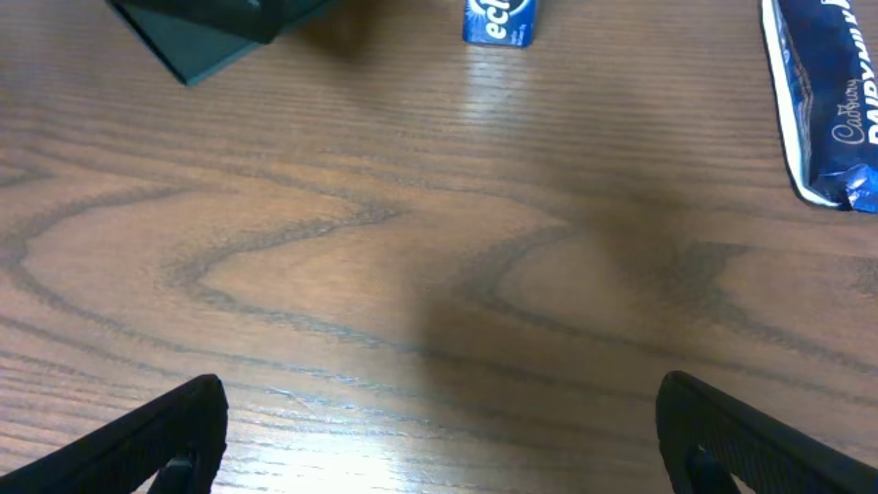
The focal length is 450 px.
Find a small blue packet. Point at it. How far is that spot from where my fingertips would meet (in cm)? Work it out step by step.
Where the fingertips would meet: pixel (434, 408), depth ≈ 9.5 cm
Small blue packet: pixel (511, 22), depth ≈ 23.1 cm
Forward = object depth − fingertip depth = 23.1 − 9.5 = 13.6 cm
Right of the fingertips ≈ 4.0 cm
Down from the fingertips ≈ -15.1 cm
Straight-line distance = √(forward² + right² + down²) = √(13.6² + 4.0² + (-15.1)²) = 20.7 cm
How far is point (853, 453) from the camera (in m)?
0.170
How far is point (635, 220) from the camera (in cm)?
20.7
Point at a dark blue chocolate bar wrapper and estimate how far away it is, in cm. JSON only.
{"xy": [815, 43], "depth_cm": 21.4}
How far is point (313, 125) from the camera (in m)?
0.235
